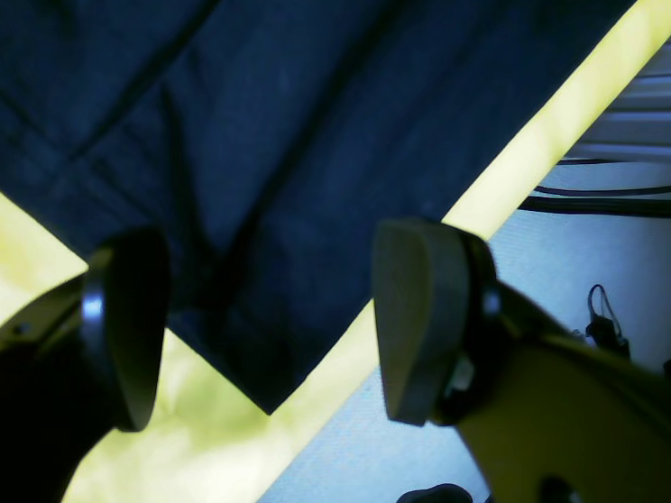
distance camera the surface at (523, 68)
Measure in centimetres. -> 21.4
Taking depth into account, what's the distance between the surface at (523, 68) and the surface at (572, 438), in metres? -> 0.180
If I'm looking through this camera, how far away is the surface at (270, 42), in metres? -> 0.161
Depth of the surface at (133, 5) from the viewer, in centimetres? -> 14.0
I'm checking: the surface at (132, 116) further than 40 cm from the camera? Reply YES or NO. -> NO
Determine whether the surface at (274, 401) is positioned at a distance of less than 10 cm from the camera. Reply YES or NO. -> NO
